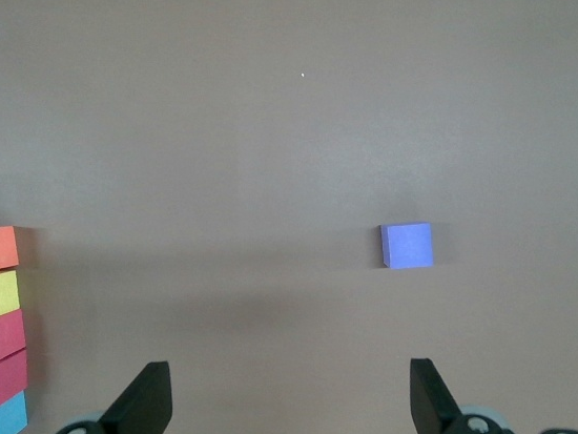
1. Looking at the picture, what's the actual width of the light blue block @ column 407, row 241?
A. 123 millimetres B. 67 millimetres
B.
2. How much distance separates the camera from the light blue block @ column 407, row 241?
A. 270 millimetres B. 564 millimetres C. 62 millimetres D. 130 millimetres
B.
